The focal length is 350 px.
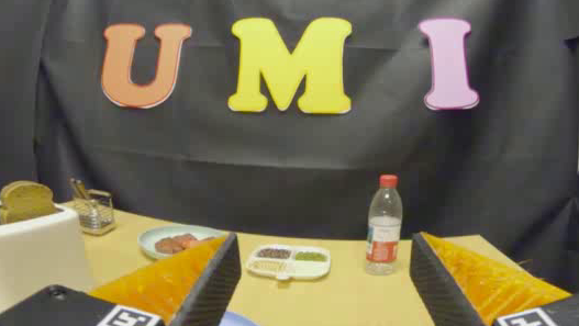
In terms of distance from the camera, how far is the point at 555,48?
0.765m

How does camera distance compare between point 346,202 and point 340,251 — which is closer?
point 340,251

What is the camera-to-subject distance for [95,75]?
3.422 feet

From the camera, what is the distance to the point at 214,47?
1005 millimetres

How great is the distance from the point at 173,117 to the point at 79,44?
476 mm

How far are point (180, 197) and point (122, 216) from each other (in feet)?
0.669

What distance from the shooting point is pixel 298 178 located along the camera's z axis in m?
1.008

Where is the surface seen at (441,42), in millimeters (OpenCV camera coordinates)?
(431, -383, 884)

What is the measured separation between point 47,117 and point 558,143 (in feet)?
5.395

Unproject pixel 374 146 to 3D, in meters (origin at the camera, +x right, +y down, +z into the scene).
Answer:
(0.233, -0.049, 0.967)

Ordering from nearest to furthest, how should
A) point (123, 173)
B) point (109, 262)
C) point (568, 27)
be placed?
point (109, 262), point (568, 27), point (123, 173)

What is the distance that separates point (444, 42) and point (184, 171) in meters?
0.887

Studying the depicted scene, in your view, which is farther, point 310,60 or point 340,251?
point 310,60

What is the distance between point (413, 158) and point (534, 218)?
450mm

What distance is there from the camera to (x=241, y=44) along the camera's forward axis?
0.991 metres

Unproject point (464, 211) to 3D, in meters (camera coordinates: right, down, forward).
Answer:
(0.504, 0.190, 0.960)

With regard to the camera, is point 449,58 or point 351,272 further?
point 449,58

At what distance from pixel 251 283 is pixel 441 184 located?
63.3cm

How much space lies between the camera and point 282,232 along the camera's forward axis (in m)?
1.037

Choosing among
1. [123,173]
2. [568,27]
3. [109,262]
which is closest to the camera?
[109,262]

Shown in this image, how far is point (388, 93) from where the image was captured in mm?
944

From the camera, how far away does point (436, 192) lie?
3.182ft

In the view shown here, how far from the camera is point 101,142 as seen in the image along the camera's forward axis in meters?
1.054
